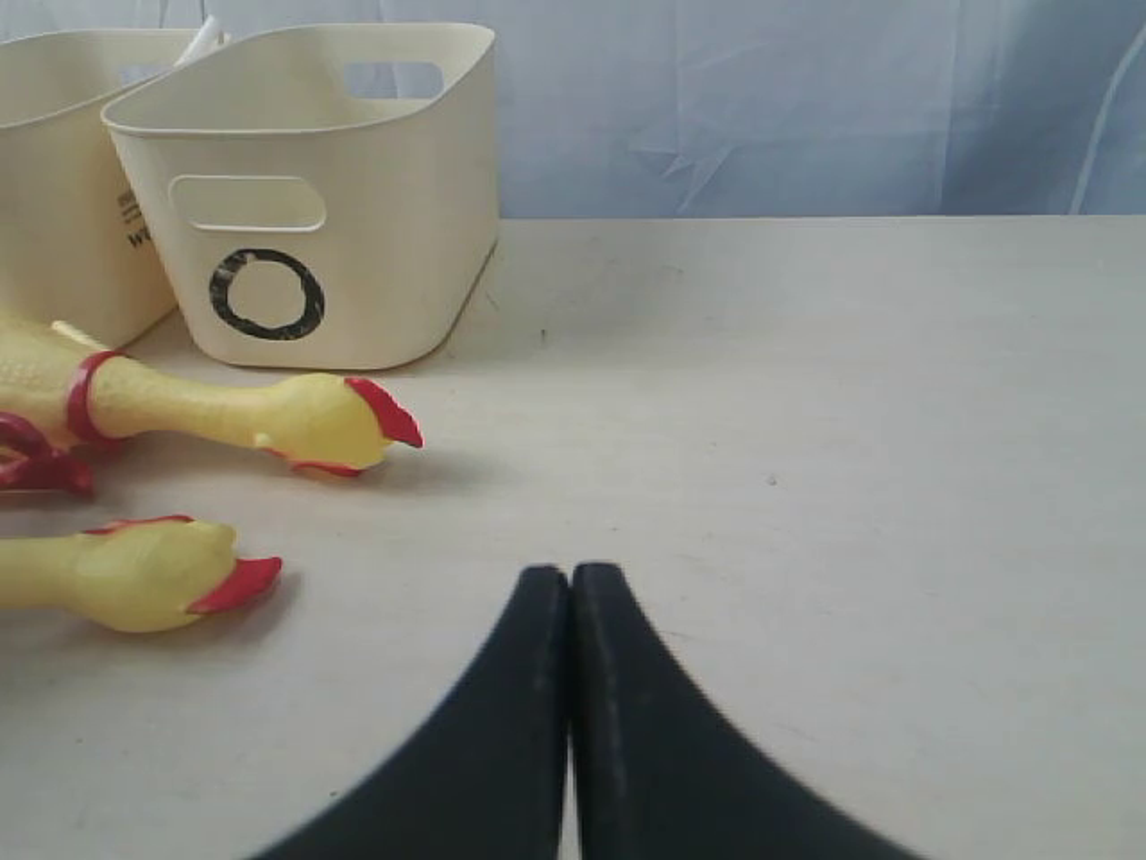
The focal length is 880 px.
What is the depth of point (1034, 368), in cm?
48.3
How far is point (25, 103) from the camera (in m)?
0.64
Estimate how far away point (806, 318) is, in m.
0.54
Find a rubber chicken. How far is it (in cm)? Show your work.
Location: (129, 574)
Opposite edges: (134, 521), (144, 632)
Size in the image = √((144 - 134)² + (632 - 521)²) = 111 px
Physical size ≈ 4.3 cm
Depth = focal length · physical size / size in the image = 880 · 4.3 / 111 = 34.1 cm
